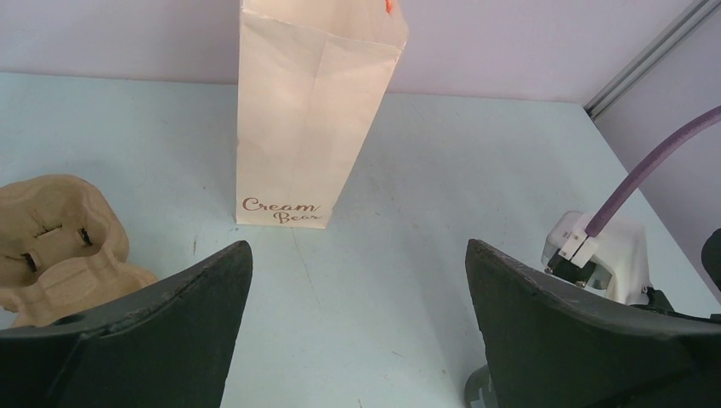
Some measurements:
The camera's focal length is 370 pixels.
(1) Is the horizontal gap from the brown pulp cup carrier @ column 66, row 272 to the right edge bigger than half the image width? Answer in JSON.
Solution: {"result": "yes"}
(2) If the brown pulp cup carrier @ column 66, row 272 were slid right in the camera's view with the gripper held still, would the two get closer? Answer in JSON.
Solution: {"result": "yes"}
